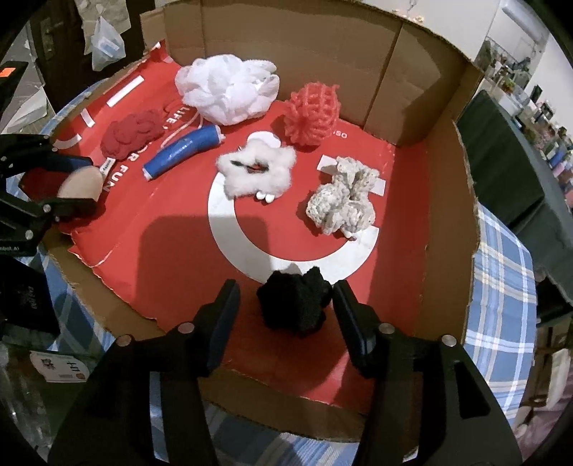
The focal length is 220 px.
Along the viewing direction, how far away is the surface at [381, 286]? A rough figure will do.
14 cm
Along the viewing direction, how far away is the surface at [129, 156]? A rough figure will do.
18 cm
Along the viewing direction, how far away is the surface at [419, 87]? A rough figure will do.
15 cm
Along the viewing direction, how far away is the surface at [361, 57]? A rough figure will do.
15 cm
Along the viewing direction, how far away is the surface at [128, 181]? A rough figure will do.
17 cm
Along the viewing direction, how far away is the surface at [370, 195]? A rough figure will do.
18 cm
